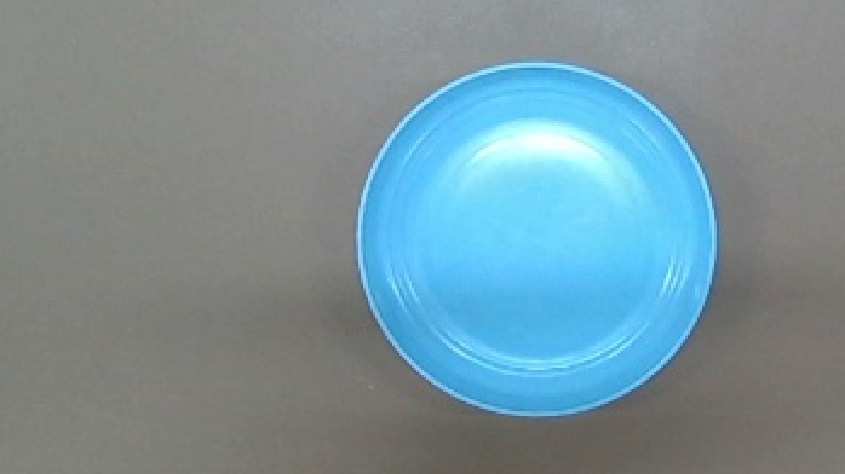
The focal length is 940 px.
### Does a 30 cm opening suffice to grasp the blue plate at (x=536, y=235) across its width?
Yes.

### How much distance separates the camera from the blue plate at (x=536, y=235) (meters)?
0.535 m.

